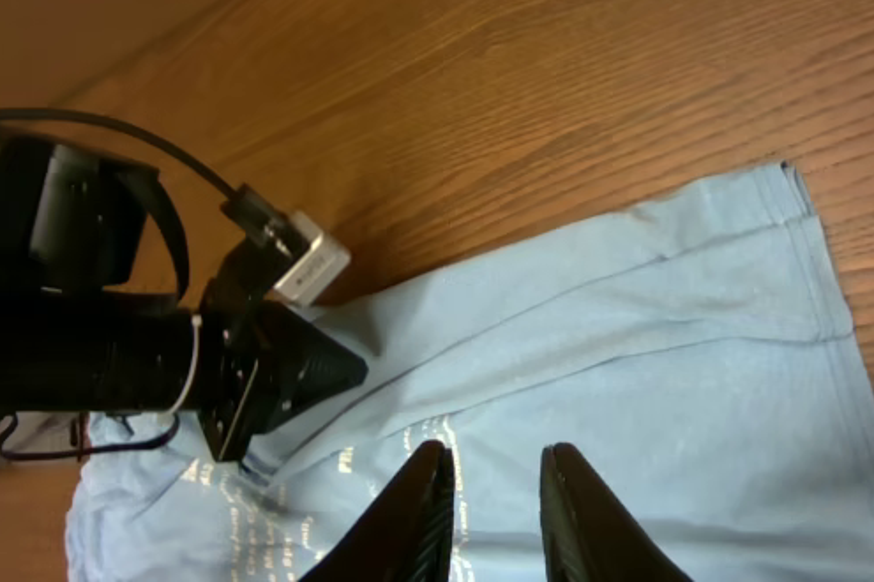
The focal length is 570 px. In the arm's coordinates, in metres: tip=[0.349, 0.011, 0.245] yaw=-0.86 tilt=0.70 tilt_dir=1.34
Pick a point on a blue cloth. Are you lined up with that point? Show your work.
Blue cloth: pixel (638, 337)
Spot straight below the gripper: (695, 373)
Gap right in the picture ≈ -0.032 m
Gap up in the picture ≈ 0.020 m
Picture right, in the arm's axes = (cos(yaw), sin(yaw)) = (cos(-0.86), sin(-0.86)) = (0.652, -0.758)
Picture up, in the arm's axes = (-sin(yaw), cos(yaw)) = (0.758, 0.652)
Move = gap right · picture right + gap up · picture up = -0.032 · (0.652, -0.758) + 0.020 · (0.758, 0.652) = (-0.006, 0.037) m
Goal = tip + move = (0.349, 0.011) + (-0.006, 0.037) = (0.343, 0.048) m
Length of the move = √((-0.006)² + 0.037²) = 0.037 m
Lined up (within 0.02 m)? 0.037 ≥ 0.02, so no
